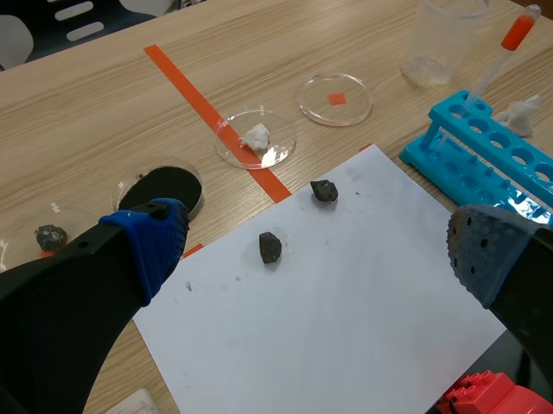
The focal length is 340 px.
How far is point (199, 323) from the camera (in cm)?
27.7
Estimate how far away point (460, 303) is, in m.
0.289
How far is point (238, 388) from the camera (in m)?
0.253
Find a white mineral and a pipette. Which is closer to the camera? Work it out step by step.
White mineral: at (257, 137), depth ≈ 36.9 cm
Pipette: at (501, 56), depth ≈ 26.4 cm
Depths: 26.4 < 36.9
Closer to the camera: pipette
